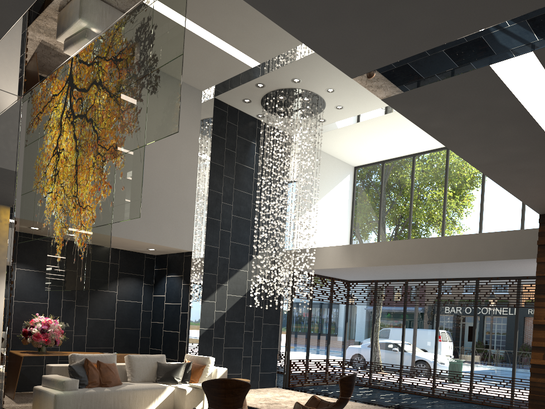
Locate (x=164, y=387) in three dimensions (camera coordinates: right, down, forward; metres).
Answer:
(-1.63, 2.70, 6.81)

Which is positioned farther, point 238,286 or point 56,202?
point 238,286

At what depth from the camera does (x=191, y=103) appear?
9974 millimetres

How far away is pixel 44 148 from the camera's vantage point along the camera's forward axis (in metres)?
5.50

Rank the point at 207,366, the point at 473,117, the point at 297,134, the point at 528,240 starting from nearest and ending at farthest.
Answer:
the point at 473,117 → the point at 207,366 → the point at 528,240 → the point at 297,134

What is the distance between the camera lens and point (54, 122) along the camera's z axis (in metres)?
5.40

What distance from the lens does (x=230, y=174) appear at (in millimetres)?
10447

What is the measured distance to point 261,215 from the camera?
32.5 feet

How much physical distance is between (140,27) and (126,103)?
60 cm

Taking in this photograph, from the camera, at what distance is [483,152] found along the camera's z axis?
3.70m

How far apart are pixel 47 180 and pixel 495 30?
14.9 feet

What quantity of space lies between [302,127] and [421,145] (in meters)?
2.91

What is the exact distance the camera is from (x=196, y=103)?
33.0 feet

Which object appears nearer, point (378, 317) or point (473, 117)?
point (473, 117)

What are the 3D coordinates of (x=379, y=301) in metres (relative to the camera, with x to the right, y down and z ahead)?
(2.76, 2.43, 12.13)

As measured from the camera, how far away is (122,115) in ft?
14.3

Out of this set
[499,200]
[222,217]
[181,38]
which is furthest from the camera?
[499,200]

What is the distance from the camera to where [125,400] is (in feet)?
20.7

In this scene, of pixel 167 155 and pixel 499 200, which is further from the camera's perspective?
pixel 499 200

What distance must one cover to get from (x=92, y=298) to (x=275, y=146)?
208 inches

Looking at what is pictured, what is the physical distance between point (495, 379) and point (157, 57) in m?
9.37

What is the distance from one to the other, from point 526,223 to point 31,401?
10.1 metres

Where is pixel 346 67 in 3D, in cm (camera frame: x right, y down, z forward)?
(39, -68, 274)
